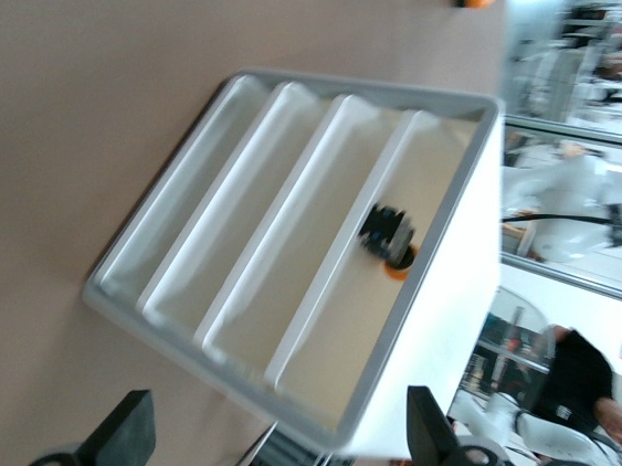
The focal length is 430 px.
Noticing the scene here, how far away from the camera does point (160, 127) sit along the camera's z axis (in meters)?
0.414

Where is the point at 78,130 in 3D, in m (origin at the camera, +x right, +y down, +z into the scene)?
(-0.191, -0.084, 0.350)

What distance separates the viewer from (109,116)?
36.8 cm

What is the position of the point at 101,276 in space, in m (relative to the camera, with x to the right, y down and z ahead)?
(-0.192, 0.040, 0.388)

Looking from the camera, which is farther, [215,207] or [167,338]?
[215,207]

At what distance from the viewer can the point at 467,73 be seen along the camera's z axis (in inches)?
46.71

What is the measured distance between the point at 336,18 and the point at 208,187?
34.2 centimetres

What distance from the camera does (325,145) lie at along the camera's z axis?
383mm

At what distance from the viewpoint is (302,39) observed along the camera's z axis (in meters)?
0.552

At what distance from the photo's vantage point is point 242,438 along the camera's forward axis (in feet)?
2.380

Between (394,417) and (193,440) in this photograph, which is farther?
(193,440)

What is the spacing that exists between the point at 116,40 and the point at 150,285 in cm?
20.7

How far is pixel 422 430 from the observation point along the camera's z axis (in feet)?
0.413

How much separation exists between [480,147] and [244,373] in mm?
236

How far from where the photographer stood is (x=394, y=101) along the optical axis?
375mm

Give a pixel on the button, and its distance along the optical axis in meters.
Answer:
[390,243], 0.340 meters

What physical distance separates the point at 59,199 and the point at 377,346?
0.282 meters

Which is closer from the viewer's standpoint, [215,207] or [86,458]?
[86,458]
